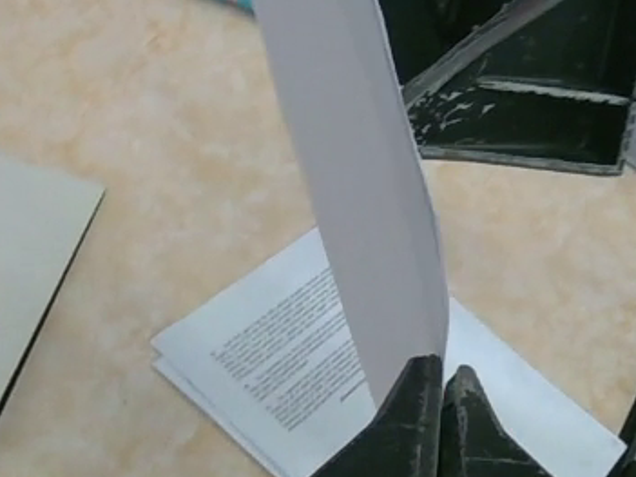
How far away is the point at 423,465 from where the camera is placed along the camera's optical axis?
0.09 meters

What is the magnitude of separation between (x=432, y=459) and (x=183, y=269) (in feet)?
1.73

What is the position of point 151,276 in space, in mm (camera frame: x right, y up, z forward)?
(-120, -29, 602)

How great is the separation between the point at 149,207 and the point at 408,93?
436 millimetres

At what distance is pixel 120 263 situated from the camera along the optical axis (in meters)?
0.60

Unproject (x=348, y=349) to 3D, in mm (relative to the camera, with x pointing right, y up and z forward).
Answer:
(25, -84, 597)

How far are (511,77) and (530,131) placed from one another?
18 mm

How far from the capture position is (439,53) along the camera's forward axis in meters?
0.33

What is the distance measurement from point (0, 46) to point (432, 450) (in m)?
0.69

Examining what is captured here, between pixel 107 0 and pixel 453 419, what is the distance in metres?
0.72

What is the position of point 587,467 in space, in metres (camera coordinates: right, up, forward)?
(0.209, -0.177, 0.576)

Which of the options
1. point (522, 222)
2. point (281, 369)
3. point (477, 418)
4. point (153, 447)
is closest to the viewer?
point (477, 418)

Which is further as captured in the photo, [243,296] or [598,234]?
[598,234]

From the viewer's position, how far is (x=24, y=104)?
2.202ft

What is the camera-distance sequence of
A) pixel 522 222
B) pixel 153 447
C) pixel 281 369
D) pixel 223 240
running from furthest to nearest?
pixel 522 222 > pixel 223 240 > pixel 281 369 > pixel 153 447

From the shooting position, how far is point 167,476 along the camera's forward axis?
0.52 meters

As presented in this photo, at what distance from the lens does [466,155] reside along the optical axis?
23.7 cm

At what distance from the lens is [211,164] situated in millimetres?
677

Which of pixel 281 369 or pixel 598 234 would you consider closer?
pixel 281 369

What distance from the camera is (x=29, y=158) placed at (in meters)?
0.64

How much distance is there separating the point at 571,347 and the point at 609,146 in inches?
17.33

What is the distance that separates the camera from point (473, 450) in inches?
3.77

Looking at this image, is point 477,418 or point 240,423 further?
point 240,423
